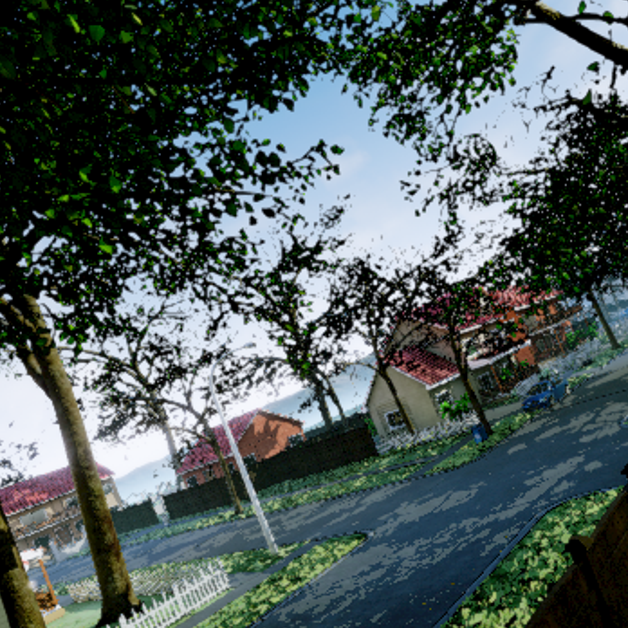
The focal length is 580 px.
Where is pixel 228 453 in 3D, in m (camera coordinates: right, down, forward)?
(-8.22, 13.95, 56.22)

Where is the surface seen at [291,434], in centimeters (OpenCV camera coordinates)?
(-228, 1343, 6268)

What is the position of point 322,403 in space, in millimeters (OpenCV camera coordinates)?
(1051, 9657, 60247)

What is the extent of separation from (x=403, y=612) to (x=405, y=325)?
118 ft

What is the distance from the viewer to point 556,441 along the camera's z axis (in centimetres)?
2367

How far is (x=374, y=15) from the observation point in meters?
5.58

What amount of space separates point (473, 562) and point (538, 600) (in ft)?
12.3

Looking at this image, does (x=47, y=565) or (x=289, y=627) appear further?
(x=47, y=565)

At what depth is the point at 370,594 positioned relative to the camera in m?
14.6

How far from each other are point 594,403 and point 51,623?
2903cm

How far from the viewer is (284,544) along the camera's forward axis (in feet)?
82.6

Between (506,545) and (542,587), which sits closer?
(542,587)

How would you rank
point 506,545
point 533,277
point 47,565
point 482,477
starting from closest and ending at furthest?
point 533,277, point 506,545, point 482,477, point 47,565

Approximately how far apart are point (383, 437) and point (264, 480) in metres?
12.4

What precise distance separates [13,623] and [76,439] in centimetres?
1016

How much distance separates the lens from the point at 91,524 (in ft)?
75.1

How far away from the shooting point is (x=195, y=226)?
18.0 ft

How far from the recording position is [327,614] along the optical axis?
14.5m

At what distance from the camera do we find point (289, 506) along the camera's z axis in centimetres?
3506

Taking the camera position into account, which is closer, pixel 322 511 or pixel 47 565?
pixel 322 511

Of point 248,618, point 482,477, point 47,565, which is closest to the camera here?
point 248,618

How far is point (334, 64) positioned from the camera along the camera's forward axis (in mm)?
19684

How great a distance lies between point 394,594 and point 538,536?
12.9 feet
